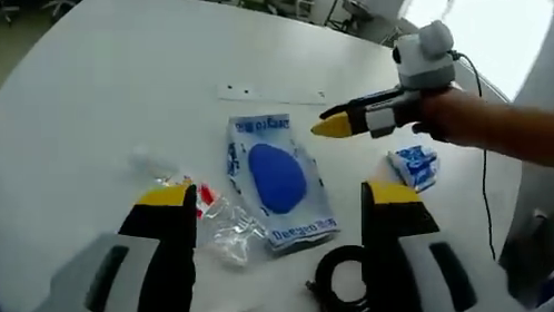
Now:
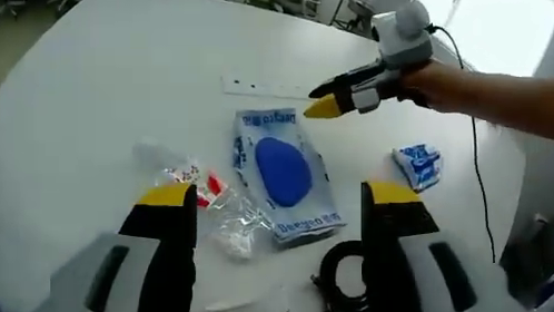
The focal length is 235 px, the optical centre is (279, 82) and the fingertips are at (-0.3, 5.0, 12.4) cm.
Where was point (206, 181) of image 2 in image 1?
[199, 190]
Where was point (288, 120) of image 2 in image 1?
[281, 126]
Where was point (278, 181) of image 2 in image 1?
[272, 187]
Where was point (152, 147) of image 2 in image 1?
[146, 155]
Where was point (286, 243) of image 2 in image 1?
[281, 250]
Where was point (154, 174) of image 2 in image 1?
[148, 182]
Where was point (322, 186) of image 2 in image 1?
[316, 192]
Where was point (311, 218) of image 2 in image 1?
[305, 224]
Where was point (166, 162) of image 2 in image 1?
[159, 171]
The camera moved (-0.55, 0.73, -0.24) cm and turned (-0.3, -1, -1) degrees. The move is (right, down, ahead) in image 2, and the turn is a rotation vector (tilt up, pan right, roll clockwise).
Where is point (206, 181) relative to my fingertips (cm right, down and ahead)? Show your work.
Same point in image 1: (199, 190)
Lens distortion: too large to triangulate
Depth by eye ≈ 20.5 cm
Right of the camera ≈ -7.0 cm
Down from the camera ≈ 9.6 cm
Offset = (right, down, depth) − fingertips = (-7.0, 9.6, 20.5) − (-0.3, 5.0, 12.4) = (-6.7, 4.6, 8.1) cm
Would closing now pinch that exact spot? no
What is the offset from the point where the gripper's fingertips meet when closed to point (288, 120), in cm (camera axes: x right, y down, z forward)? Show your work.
Same point in image 1: (281, 126)
Lens distortion: small
Corrected for the turn = (281, 126) rotated by (0.3, 1, 1) degrees = (284, 125)
Shift in y = 125 − 120 = 5 px, too small to triangulate
Depth by eye ≈ 38.3 cm
Right of the camera ≈ 1.6 cm
Down from the camera ≈ 6.4 cm
Offset = (right, down, depth) − fingertips = (1.6, 6.4, 38.3) − (-0.3, 5.0, 12.4) = (1.9, 1.4, 25.9) cm
Would closing now pinch that exact spot? no
